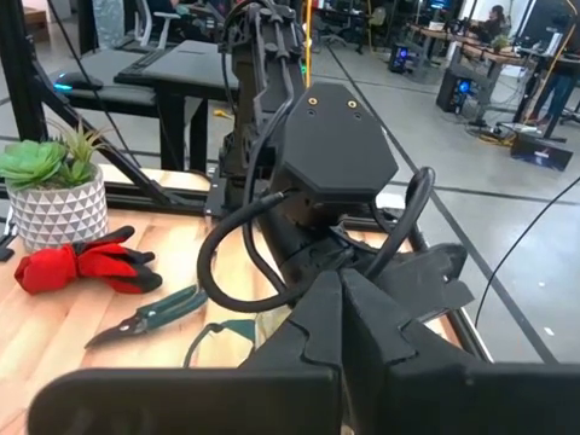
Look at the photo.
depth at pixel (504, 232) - 2.64 m
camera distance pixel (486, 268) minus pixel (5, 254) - 1.63 m
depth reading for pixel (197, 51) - 1.43 m
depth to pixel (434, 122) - 4.60 m
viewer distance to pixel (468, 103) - 4.87 m
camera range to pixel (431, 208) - 2.79 m
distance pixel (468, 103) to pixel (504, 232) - 2.83 m
